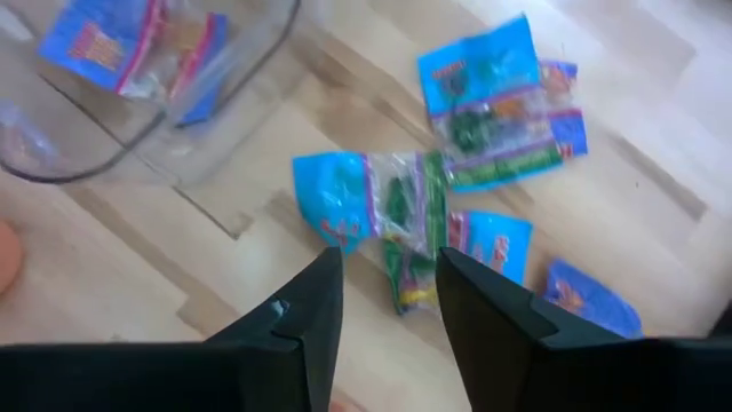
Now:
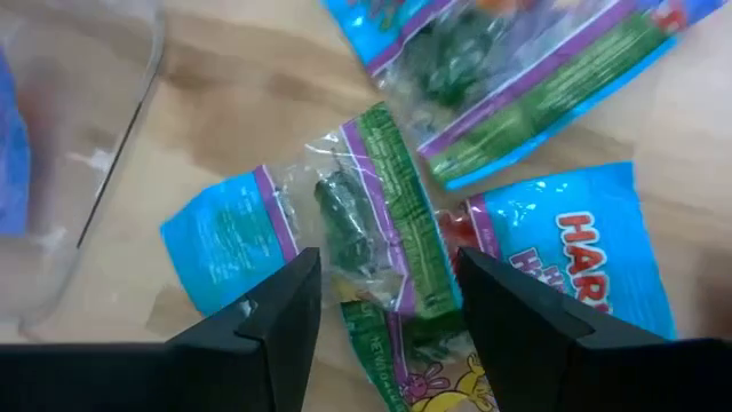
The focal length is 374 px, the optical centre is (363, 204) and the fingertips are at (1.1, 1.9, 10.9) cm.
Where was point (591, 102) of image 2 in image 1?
[525, 176]
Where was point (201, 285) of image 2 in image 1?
[315, 200]
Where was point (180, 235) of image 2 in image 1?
[308, 169]
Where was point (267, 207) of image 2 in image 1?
[364, 177]
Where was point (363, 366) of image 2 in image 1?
[388, 268]
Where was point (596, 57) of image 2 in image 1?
[533, 157]
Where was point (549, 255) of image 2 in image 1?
[487, 250]
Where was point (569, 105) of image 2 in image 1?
[516, 173]
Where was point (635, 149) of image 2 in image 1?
[535, 203]
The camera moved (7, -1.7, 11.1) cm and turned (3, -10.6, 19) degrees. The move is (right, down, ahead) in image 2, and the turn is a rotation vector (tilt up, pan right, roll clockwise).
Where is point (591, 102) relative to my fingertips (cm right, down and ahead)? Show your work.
Match in image 1: (525, 176)
Lens distortion: small
With the camera's turn undone = (525, 176) rotated by (-3, 10.6, -19) degrees = (595, 125)
Shift in y = 125 − 102 = 23 px
Pixels from centre = 125 − 204 = -79 px
Depth = (focal length × move down − pixels from centre × move ahead) / shift = (374 × (-1.7) − (-79) × 11.1) / 23 = (-635.8 − (-876.9)) / 23 = 241.1 / 23 = 10.5 cm
Right of the camera = (x − centre x) × depth / focal length = (591 − 363) × 10.5 / 374 = 6.4 cm
Down from the camera = (y − centre y) × depth / focal length = (102 − 204) × 10.5 / 374 = -2.9 cm
Offset = (right, down, depth) − fingertips = (6.4, -2.9, 10.5) − (1.1, 1.9, 10.9) = (5.3, -4.8, -0.4) cm
Between the fingers? no
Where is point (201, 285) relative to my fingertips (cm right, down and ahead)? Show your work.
Match in image 1: (315, 200)
Lens distortion: small
With the camera's turn undone = (315, 200) rotated by (-3, 10.6, -19) degrees = (388, 224)
Shift in x = 388 − 201 = 187 px
Pixels from centre = 388 − 363 = 25 px
Depth = (focal length × move right − pixels from centre × move ahead) / shift = (374 × 7 − 25 × 11.1) / 187 = (2618 − 277.5) / 187 = 2340.5 / 187 = 12.5 cm
Right of the camera = (x − centre x) × depth / focal length = (201 − 363) × 12.5 / 374 = -5.4 cm
Down from the camera = (y − centre y) × depth / focal length = (285 − 204) × 12.5 / 374 = 2.7 cm
Offset = (right, down, depth) − fingertips = (-5.4, 2.7, 12.5) − (1.1, 1.9, 10.9) = (-6.5, 0.8, 1.6) cm
Between the fingers? no
